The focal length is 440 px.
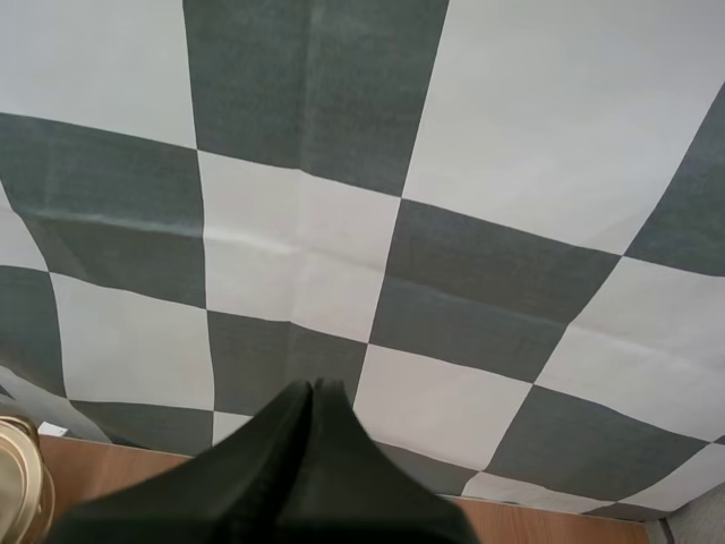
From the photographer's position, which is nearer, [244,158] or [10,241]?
[244,158]

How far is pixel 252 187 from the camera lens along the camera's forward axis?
1.047ft

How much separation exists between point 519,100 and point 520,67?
0.017m

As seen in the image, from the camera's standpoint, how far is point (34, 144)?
0.324 m

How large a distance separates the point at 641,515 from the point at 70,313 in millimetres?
674

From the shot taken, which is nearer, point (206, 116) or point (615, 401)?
point (206, 116)

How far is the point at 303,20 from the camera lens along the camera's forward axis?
240 mm

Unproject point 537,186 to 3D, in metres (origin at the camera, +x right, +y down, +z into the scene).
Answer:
(0.108, -0.056, 0.273)

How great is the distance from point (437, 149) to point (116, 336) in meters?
0.372

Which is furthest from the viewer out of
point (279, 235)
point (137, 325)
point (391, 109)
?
point (137, 325)

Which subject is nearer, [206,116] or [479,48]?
[479,48]

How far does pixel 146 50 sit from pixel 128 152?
8.0 cm

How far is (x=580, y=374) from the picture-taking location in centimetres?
37.4

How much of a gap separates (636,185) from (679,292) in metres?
0.095

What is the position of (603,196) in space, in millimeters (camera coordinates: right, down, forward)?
(148, -50, 271)

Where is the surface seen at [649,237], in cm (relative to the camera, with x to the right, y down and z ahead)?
(18.4, -2.5, 28.2)

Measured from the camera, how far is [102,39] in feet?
0.882

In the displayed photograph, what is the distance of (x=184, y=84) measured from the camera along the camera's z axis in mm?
278

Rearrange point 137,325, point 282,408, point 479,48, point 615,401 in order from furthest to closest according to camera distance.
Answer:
point 137,325 > point 615,401 > point 479,48 > point 282,408

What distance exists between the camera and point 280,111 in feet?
0.905

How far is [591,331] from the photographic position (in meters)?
0.342

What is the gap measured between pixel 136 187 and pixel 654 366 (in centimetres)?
43.3

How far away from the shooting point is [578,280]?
312 millimetres
